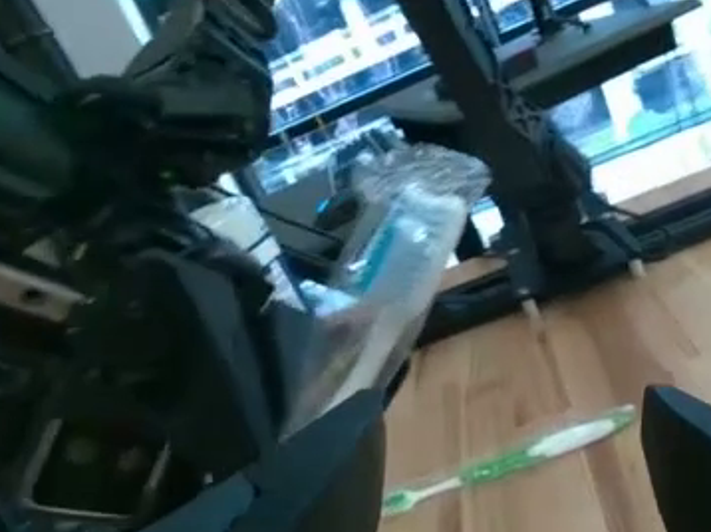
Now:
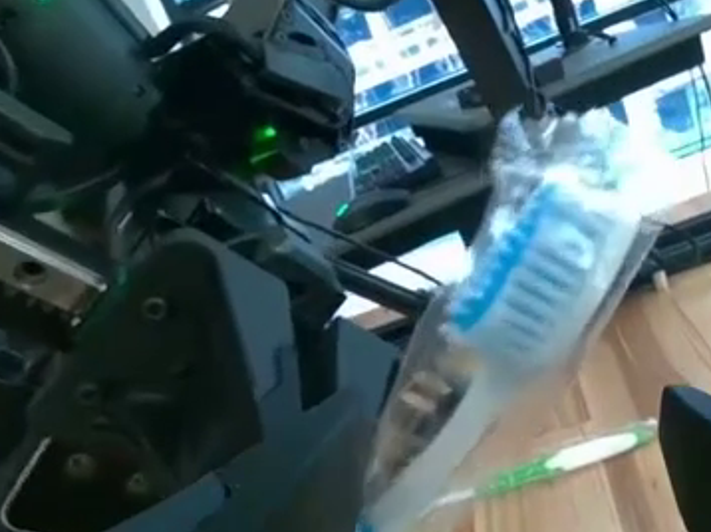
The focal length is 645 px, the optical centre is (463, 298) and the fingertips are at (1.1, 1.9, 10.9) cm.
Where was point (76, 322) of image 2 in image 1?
[71, 331]
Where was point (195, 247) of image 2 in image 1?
[157, 261]
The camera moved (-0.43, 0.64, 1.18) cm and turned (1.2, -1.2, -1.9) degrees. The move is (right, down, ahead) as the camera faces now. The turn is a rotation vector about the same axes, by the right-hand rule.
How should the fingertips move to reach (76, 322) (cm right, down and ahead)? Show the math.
In image 1: (71, 331)
Lens distortion: small
Corrected for the turn = (71, 331) rotated by (-1.2, 1.2, 1.9) degrees = (88, 331)
Shift in x = 88 - 76 = 12 px
Pixels from centre = 88 - 463 = -375 px
Depth = (focal length × move right - pixels from centre × move ahead) / shift = (645 × (-0.43) - (-375) × 1.18) / 12 = (-277.35 - (-442.5)) / 12 = 165.15 / 12 = 13.8 cm
Right of the camera = (x - centre x) × depth / focal length = (76 - 463) × 13.8 / 645 = -8.3 cm
Down from the camera = (y - centre y) × depth / focal length = (322 - 298) × 13.8 / 645 = 0.5 cm
Offset = (right, down, depth) - fingertips = (-8.3, 0.5, 13.8) - (1.1, 1.9, 10.9) = (-9.4, -1.4, 2.9) cm
Is that point where the fingertips would close? no
